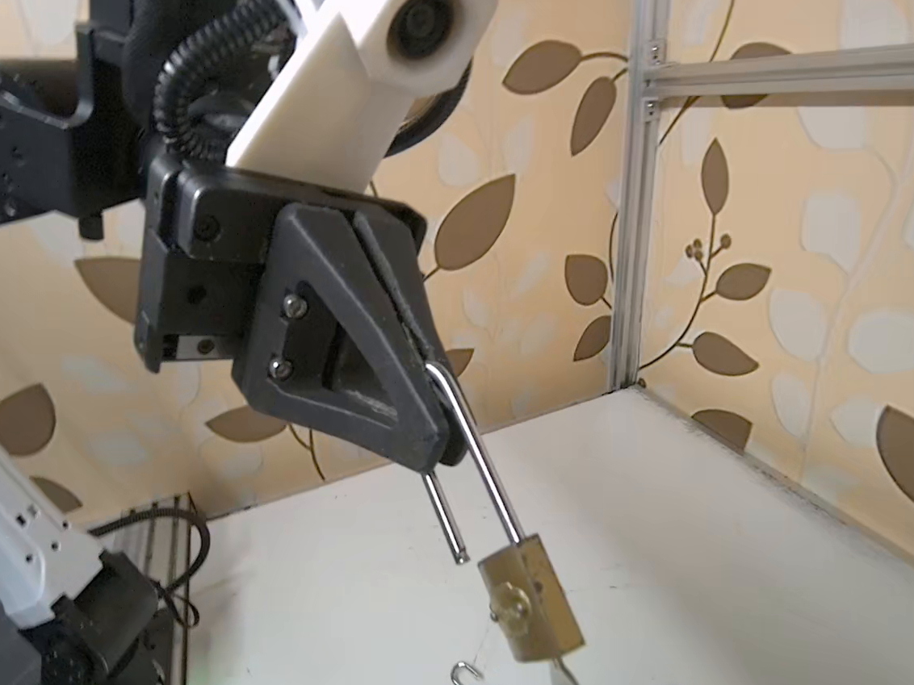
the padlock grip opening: 1.9 cm
